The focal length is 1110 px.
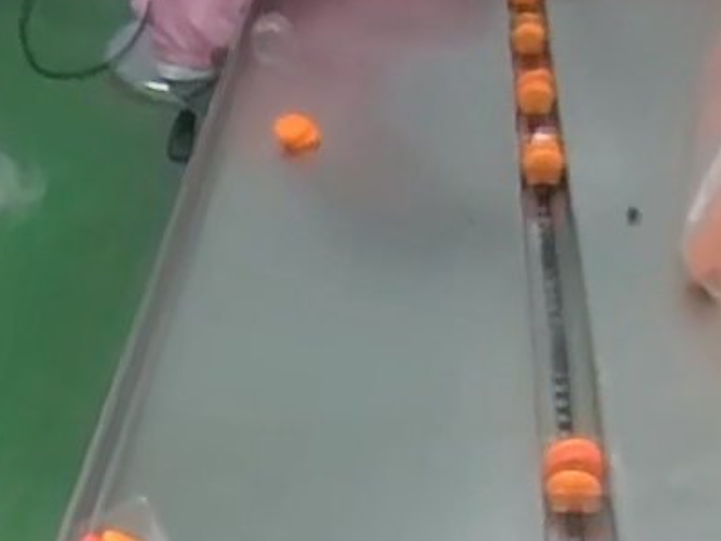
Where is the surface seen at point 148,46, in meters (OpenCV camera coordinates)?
(-0.246, -0.263, 1.358)

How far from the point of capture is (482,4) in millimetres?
1132

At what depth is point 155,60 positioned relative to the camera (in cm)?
137.8

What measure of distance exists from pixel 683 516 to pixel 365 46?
0.781 metres

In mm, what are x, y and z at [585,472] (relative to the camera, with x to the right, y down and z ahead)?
(111, 100, 539)

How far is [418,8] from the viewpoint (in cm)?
117.1

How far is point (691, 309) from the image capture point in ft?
2.180

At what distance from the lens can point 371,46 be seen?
1196 millimetres

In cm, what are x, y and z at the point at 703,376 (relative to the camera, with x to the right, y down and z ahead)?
(20.8, 6.4, 65.5)

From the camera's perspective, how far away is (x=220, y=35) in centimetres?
131.2

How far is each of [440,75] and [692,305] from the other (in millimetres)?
596

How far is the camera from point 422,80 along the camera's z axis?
47.65 inches

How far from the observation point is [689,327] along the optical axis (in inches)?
26.40

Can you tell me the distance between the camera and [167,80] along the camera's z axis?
1.352 meters
